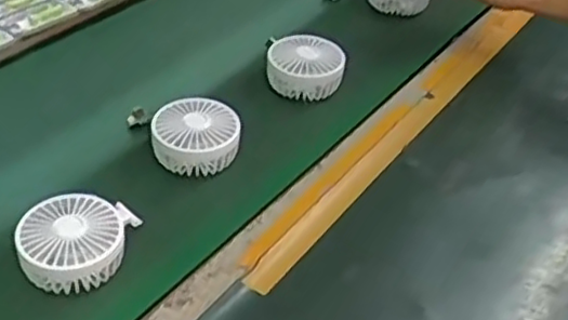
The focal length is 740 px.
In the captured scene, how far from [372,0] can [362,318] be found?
1.909 feet

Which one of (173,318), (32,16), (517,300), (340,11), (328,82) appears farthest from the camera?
(340,11)

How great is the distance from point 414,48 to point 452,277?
55.4 cm

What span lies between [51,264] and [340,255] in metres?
0.244

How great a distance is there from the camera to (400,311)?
2.065 feet

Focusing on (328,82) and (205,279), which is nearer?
(205,279)

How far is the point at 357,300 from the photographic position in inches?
24.74

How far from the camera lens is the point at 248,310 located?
610 mm

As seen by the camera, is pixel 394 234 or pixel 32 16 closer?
pixel 394 234

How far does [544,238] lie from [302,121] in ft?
1.149

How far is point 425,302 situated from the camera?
637 millimetres

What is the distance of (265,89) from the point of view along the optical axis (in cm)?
91.1

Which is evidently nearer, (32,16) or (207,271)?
(207,271)

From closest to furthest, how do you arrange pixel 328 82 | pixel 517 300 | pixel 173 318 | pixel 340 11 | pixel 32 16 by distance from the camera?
pixel 173 318 < pixel 517 300 < pixel 328 82 < pixel 32 16 < pixel 340 11

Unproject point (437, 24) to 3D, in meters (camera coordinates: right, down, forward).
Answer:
(0.216, -0.191, 1.051)

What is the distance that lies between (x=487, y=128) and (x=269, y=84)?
0.841ft

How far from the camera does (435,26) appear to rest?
1.054m

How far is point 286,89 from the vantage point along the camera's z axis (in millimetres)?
860

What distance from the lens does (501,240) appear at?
0.698 metres

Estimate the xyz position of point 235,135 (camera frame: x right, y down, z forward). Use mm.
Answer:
(-49, -24, 742)

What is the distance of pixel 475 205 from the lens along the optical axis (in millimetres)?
729

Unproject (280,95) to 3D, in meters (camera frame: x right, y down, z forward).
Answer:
(-0.004, -0.078, 0.892)

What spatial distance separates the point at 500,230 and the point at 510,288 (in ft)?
0.211
